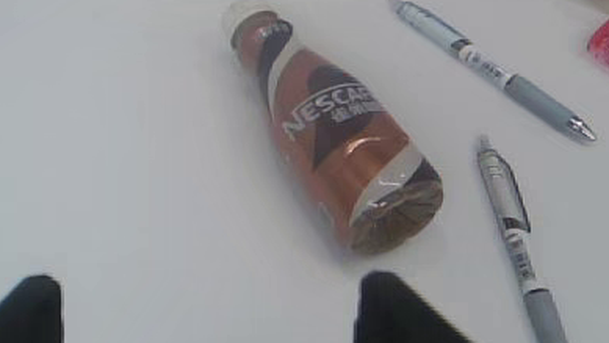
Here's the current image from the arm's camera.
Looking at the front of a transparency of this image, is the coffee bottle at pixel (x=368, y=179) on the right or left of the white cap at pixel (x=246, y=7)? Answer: right
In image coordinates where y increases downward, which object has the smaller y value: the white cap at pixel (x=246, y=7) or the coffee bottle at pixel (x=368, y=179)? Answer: the white cap
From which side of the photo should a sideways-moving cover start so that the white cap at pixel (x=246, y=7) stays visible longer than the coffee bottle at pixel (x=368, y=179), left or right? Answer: right
